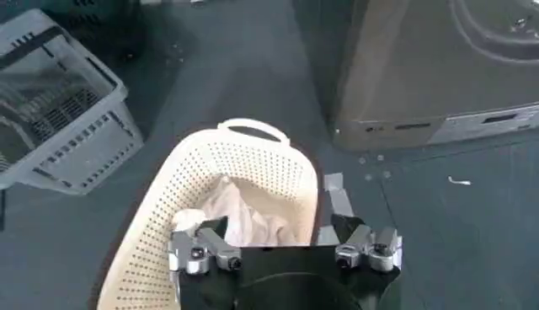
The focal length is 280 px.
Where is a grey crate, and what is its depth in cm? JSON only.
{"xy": [58, 118], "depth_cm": 73.8}
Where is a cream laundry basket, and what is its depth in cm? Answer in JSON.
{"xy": [161, 219], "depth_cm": 49.2}
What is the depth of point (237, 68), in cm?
84.9
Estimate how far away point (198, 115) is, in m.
0.77
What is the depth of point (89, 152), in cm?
60.0
